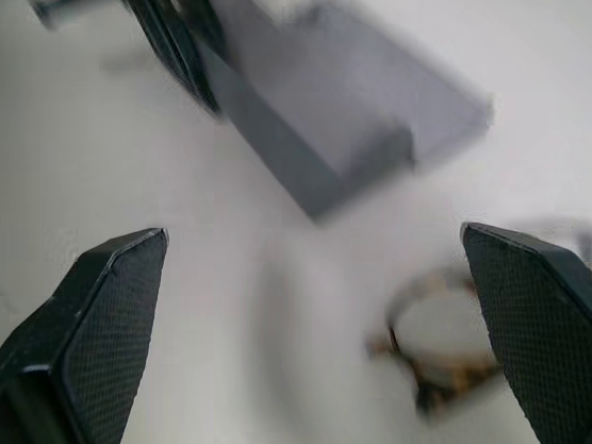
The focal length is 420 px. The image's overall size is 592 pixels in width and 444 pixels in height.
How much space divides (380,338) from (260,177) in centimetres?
9.0

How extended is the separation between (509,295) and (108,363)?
0.074 meters

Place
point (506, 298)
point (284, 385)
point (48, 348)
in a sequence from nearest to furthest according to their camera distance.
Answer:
1. point (48, 348)
2. point (506, 298)
3. point (284, 385)

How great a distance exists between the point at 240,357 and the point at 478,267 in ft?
0.299

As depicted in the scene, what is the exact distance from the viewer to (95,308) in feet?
0.206

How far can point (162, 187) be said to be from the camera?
0.193 metres

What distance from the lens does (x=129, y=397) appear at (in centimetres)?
7.3

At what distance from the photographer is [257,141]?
203mm

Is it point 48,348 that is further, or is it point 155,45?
point 155,45

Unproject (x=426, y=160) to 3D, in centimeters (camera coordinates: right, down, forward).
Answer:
(6.6, -3.1, 21.4)

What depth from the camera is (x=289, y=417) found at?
0.143 m

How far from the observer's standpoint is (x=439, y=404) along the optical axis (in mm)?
149

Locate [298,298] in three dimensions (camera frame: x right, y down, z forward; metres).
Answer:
(0.001, 0.030, 0.168)

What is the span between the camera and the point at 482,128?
23.0 centimetres

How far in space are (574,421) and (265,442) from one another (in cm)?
9.8

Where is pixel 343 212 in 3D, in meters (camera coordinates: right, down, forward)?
(0.021, -0.004, 0.193)

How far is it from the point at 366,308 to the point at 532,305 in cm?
9.5

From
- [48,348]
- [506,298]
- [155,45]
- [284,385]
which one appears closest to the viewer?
[48,348]

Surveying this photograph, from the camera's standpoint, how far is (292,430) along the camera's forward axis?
0.141 m

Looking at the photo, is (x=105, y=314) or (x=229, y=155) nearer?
(x=105, y=314)

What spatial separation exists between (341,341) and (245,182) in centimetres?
8.5

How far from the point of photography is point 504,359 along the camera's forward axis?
0.085 m

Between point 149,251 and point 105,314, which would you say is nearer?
point 105,314
